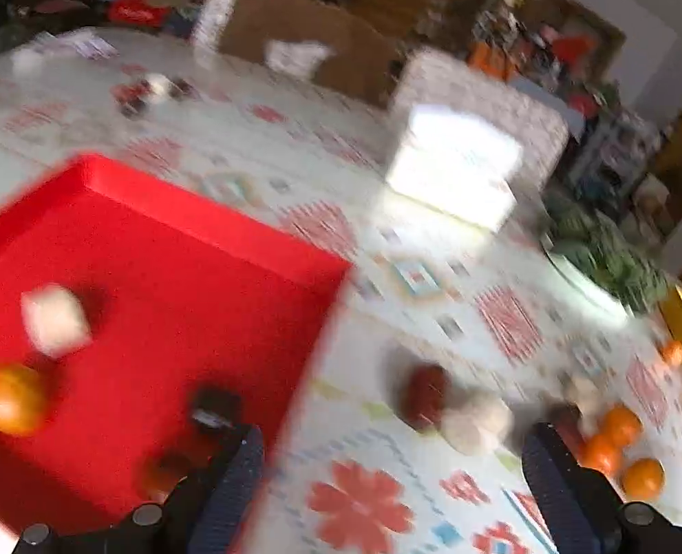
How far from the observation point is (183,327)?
236 millimetres

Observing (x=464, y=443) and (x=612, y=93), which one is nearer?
(x=464, y=443)

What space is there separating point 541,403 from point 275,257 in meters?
0.224

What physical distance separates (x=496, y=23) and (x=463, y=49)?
0.303 meters

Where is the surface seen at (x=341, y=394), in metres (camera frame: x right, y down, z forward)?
(0.000, 0.068, 0.240)

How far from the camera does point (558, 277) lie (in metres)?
0.455

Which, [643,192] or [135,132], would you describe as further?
[643,192]

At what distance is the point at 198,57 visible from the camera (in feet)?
2.170

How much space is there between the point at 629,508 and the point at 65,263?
0.305 metres

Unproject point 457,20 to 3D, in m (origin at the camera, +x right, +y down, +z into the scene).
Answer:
(0.930, -2.256, 3.099)

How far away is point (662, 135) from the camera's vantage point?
2.950 metres

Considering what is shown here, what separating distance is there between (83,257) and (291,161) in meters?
0.252

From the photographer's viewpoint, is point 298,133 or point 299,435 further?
point 298,133

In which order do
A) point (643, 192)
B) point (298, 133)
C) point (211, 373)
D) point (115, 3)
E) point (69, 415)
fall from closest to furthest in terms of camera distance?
point (69, 415)
point (211, 373)
point (298, 133)
point (115, 3)
point (643, 192)

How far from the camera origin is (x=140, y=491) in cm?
15.8

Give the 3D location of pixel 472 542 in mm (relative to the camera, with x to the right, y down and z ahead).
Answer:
(68, 142, 187)

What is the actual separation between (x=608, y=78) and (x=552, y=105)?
7.044 ft

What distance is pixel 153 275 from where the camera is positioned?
10.14 inches

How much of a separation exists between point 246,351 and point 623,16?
202.99 inches

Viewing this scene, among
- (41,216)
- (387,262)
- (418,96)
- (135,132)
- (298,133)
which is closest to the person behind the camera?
(41,216)

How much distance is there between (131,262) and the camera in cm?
25.9

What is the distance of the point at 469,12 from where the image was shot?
258.6 cm

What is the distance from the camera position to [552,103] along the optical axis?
245.8 cm
